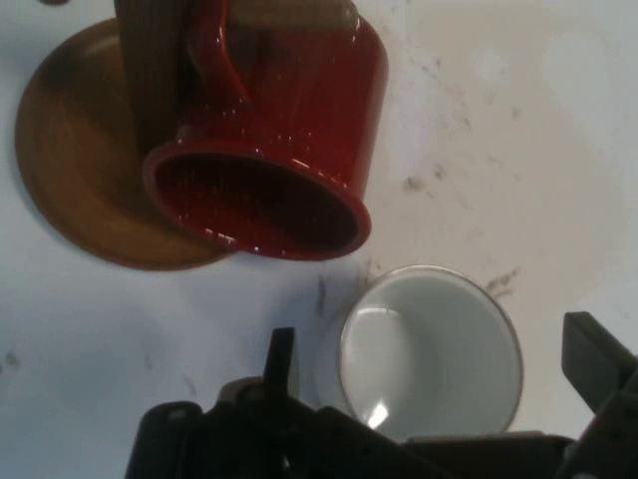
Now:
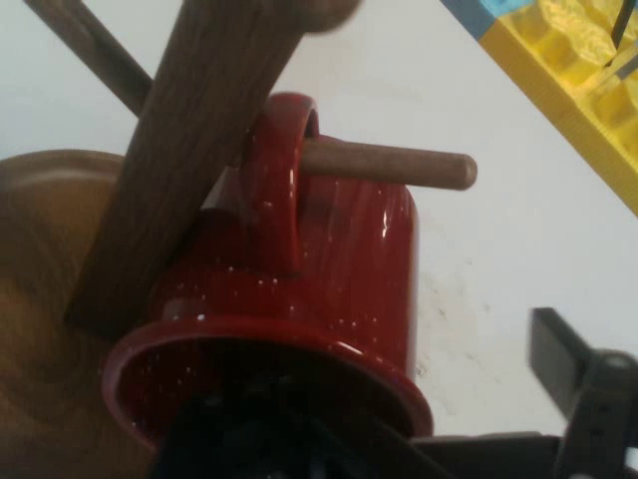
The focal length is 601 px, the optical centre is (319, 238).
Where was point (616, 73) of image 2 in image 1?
out of view
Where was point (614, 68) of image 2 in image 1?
out of view
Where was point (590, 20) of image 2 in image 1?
out of view
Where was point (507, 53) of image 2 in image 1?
out of view
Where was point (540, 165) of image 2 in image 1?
out of view
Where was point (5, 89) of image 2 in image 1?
out of view
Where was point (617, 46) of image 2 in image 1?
out of view
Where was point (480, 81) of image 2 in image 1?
out of view
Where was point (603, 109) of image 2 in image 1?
out of view
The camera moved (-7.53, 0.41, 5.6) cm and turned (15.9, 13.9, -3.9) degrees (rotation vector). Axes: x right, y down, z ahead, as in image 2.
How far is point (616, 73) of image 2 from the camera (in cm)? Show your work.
In image 1: out of view, so can't triangulate
Estimated depth ≈ 117.8 cm
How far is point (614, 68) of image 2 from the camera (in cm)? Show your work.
In image 1: out of view, so can't triangulate
Estimated depth ≈ 118.0 cm
